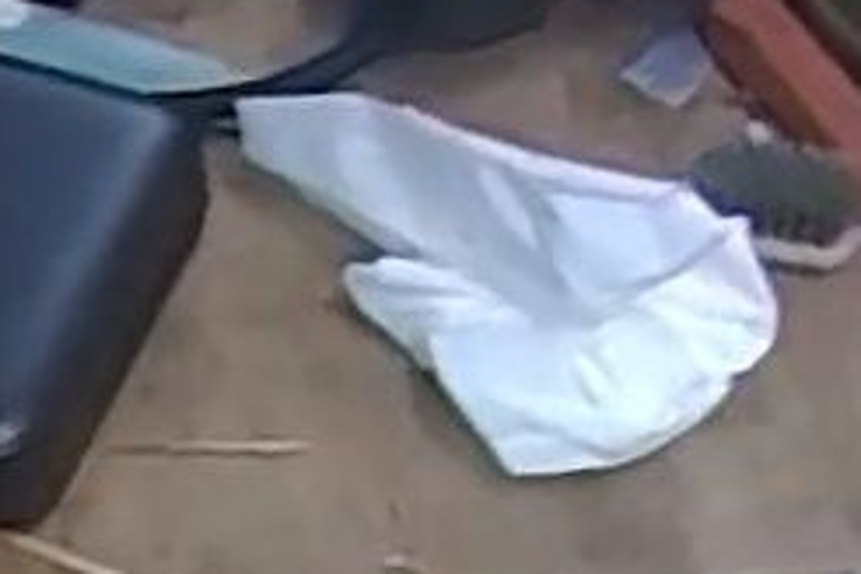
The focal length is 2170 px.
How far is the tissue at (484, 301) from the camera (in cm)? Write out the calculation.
Endpoints: (284, 98), (618, 468)
Actual size ≈ 7.3 cm
Size in pixels = √((618 − 284)² + (468 − 98)²) = 498 px
Distance from the camera = focal length × actual size / size in pixels = 2170 × 7.3 / 498 = 31.8 cm
